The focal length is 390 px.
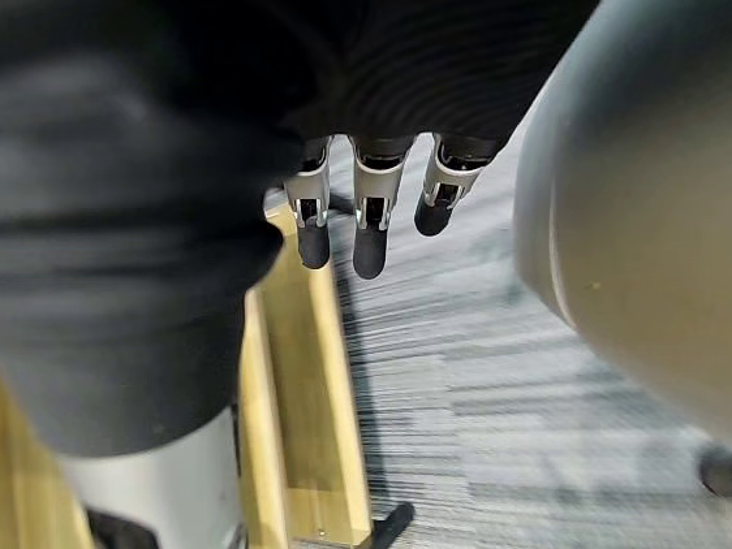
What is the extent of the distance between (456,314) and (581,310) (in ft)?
1.510

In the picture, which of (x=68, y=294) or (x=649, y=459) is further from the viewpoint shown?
(x=649, y=459)

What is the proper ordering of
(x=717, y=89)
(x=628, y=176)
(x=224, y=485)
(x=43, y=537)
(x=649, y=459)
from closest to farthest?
(x=224, y=485) < (x=717, y=89) < (x=628, y=176) < (x=43, y=537) < (x=649, y=459)

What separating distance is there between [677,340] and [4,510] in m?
0.558

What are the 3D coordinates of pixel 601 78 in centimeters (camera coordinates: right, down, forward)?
(6.6, -5.5, 11.7)

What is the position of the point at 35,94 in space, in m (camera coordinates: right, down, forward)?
(-0.030, -0.017, 0.034)

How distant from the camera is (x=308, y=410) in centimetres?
59.0

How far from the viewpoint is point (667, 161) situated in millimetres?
100

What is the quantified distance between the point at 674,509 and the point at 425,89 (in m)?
0.596

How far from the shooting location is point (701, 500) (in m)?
0.443

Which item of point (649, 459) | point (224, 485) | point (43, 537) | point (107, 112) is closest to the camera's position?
point (107, 112)

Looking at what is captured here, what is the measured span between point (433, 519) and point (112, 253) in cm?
68.7

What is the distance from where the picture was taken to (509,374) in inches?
21.83

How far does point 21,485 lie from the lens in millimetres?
370

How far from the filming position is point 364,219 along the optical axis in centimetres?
15.9

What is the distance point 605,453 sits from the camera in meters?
0.494

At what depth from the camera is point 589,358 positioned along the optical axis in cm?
50.9

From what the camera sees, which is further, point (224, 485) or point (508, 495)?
point (508, 495)

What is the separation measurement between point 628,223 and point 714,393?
0.049m

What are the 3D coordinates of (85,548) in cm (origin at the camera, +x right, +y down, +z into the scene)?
(-24.8, 24.3, 32.1)

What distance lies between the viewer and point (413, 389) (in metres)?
0.626

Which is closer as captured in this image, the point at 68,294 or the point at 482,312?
the point at 68,294

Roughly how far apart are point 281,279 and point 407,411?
0.293 meters
